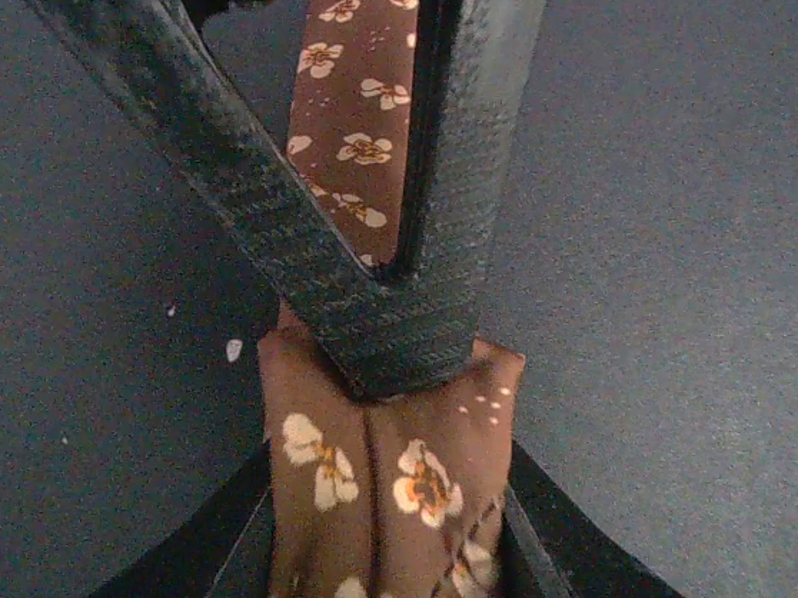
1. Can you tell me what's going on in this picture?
A close-up shows a brown strip of fabric with cream flowers on a dark surface, with a black V-shaped piece over it and dark gripper fingers at the bottom edge.
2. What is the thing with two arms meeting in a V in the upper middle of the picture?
It is a black, V-shaped piece with a ridged, textured surface.
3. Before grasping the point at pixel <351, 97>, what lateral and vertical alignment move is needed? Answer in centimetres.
left: 0.9 cm, then up: 5.2 cm
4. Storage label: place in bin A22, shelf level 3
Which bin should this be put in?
Bin A22
